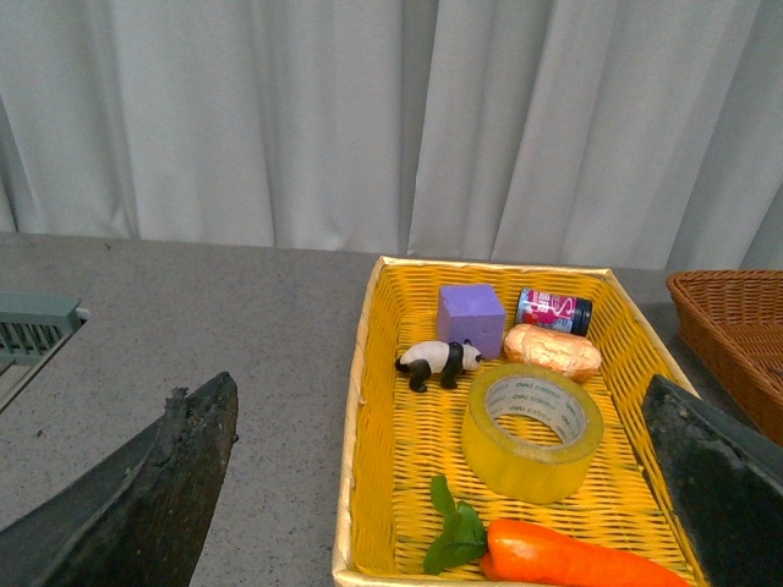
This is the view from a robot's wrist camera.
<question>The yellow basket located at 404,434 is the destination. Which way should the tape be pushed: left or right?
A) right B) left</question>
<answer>B</answer>
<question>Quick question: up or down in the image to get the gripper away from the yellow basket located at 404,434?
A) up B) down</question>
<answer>A</answer>
